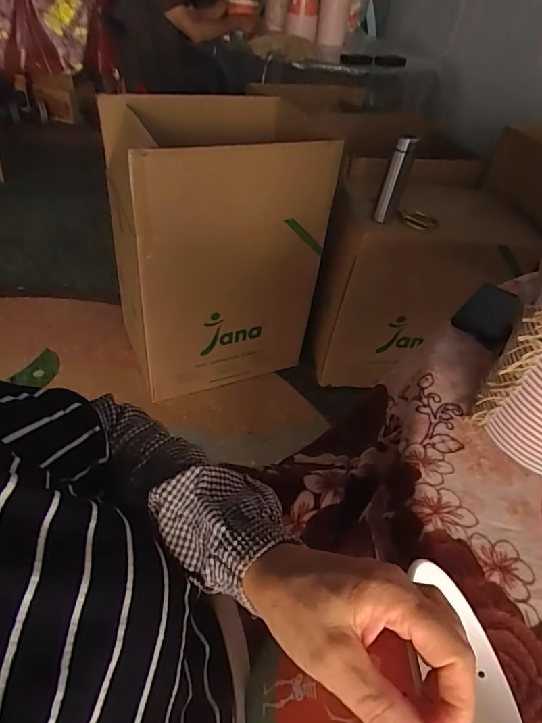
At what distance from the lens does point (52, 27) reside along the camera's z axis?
6.115 feet

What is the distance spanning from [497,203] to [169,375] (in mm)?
1340

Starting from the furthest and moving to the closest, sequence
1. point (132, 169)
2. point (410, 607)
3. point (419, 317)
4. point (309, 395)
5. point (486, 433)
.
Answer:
point (309, 395)
point (419, 317)
point (132, 169)
point (486, 433)
point (410, 607)

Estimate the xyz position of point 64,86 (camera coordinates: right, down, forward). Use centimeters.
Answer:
(-102.2, -136.3, 223.3)

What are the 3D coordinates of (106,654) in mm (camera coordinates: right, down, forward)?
(-81, 144, 223)

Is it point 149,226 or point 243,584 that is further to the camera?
point 149,226

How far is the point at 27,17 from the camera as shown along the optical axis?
1.878 metres

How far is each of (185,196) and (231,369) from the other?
24.60 inches

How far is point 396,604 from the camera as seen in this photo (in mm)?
216

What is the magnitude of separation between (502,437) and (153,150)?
0.815m

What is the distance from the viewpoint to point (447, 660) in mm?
204

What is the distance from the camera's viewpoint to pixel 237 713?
29.4 centimetres

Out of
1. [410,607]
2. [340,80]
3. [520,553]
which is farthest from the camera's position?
[340,80]

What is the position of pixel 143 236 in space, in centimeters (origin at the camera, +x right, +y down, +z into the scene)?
(-30.4, -29.9, 107.7)

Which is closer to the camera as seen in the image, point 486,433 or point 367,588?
point 367,588

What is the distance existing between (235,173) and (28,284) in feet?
3.687

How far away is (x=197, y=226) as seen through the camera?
3.673 ft

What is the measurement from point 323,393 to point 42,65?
2.029 meters

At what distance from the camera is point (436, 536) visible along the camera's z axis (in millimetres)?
437

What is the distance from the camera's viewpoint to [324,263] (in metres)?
1.450

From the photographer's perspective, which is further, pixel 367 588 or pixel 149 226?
pixel 149 226

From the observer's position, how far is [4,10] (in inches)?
74.57

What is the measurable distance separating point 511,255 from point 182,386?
1.087 meters
